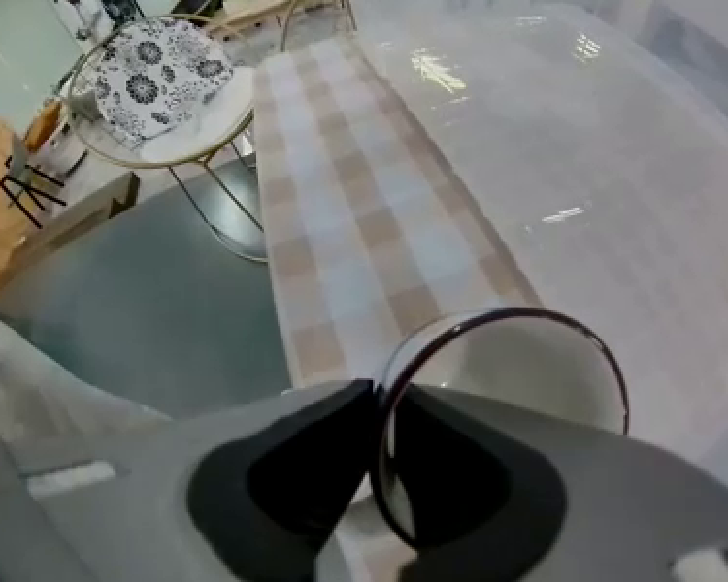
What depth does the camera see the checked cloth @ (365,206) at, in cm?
23.8 cm
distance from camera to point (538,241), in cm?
20.3 cm
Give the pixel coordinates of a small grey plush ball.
not in view
